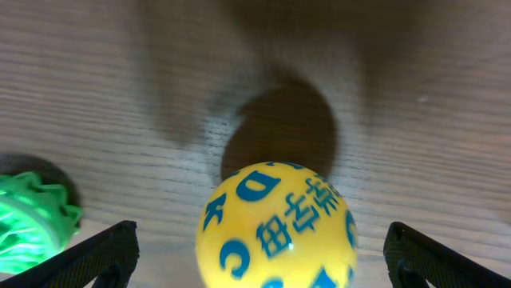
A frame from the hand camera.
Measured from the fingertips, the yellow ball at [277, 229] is 1.8 centimetres away.
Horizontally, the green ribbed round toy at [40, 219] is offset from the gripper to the left.
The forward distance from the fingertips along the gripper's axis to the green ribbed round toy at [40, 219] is 2.4 centimetres.
